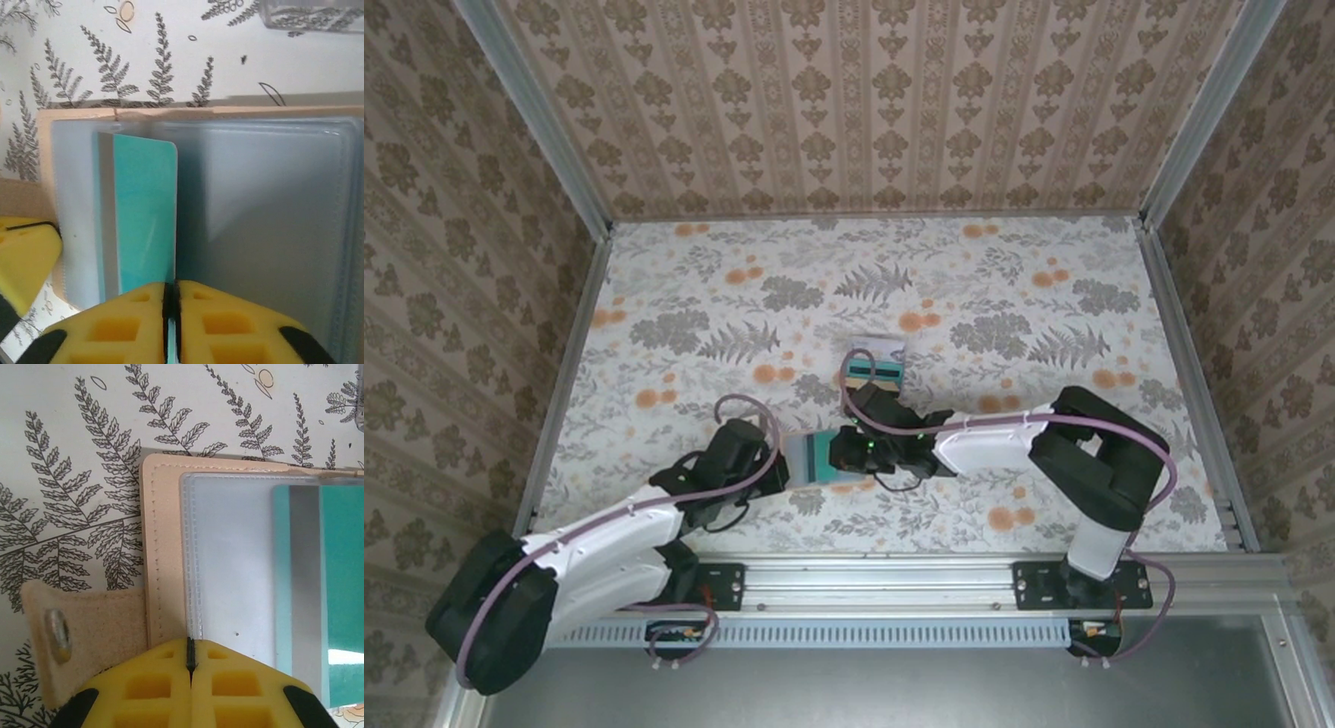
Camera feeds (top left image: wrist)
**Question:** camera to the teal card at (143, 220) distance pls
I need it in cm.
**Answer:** 10.2 centimeters

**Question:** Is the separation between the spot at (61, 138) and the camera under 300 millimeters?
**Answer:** yep

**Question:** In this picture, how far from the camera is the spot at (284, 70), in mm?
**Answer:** 83 millimeters

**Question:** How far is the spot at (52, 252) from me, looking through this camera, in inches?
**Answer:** 5.7 inches

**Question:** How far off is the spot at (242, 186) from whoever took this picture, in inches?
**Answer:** 3.5 inches

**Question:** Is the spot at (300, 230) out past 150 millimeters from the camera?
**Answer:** nope

